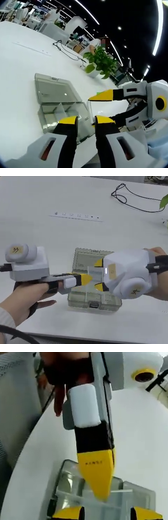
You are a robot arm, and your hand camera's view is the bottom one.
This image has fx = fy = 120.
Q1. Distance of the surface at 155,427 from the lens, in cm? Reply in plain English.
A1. In this image, the depth of the surface at 155,427 is roughly 45.5 cm.

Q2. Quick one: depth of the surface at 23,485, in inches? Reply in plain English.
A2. The depth of the surface at 23,485 is 7.1 in.

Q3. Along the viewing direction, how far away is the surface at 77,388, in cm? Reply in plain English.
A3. The surface at 77,388 lies at roughly 8.9 cm from the camera.

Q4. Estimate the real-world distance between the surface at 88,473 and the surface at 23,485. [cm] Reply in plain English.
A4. The distance of the surface at 88,473 from the surface at 23,485 is about 14.4 cm.

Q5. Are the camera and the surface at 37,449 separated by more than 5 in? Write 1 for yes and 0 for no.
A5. 1

